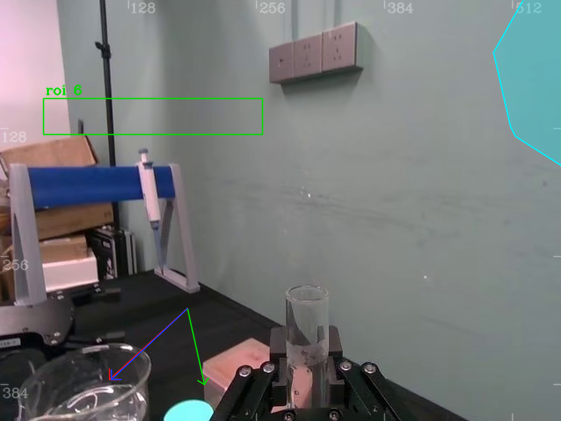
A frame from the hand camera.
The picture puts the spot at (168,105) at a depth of 139 centimetres.
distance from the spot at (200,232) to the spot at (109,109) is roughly 52 centimetres
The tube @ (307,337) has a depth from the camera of 14 centimetres.
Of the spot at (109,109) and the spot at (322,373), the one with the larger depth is the spot at (109,109).
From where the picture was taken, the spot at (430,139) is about 67 centimetres away.
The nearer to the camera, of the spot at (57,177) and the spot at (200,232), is the spot at (57,177).
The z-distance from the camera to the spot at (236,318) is 64 centimetres.
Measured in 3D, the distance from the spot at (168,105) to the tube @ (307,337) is 141 centimetres.
